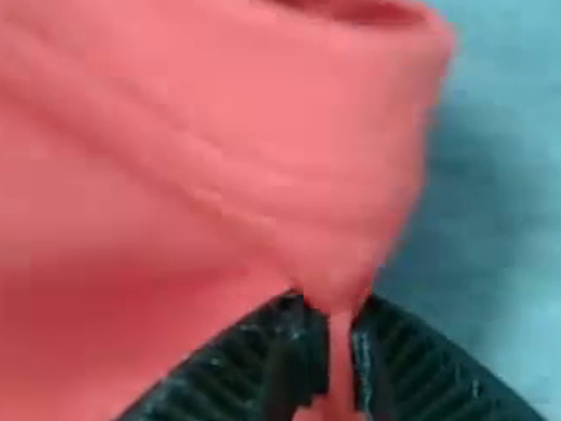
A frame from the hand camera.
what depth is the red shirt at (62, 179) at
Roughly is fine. About 15 cm from the camera.
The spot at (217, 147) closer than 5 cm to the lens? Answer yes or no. No
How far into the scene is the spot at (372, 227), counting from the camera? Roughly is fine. The camera is 13 cm from the spot at (372, 227).
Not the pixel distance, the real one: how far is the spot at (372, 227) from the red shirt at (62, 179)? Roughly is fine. 6 cm
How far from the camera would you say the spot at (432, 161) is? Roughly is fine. About 17 cm.
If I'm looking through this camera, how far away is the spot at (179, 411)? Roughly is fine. Estimated at 10 cm.
